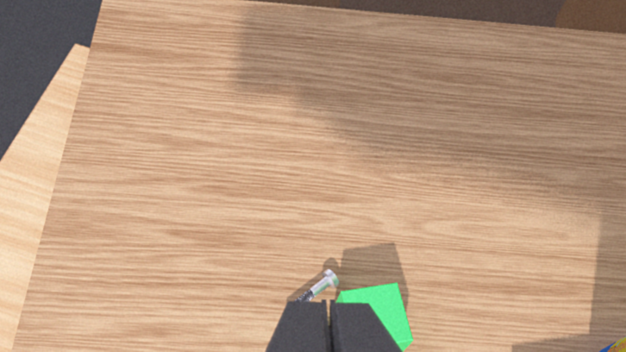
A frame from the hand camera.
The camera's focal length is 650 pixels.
Q: Am I, at my fingertips, closer than 5.9 centimeters to the cube at (384,308)? Write 1 for yes and 0 for no.
A: 0
Q: From the tips of the fingers, how far is it to the bolt at (320,286)? A rough figure will do. Reply in plain English.
A: It's 15 centimeters.
Q: What is the projected distance from the fingertips to point (89,312) along the approach direction? A rough figure will do. Reply in plain English.
A: About 12 centimeters, forward only.
Q: from the fingertips, is point (289,114) under 44 centimeters away
Write 1 for yes and 0 for no.
A: 1
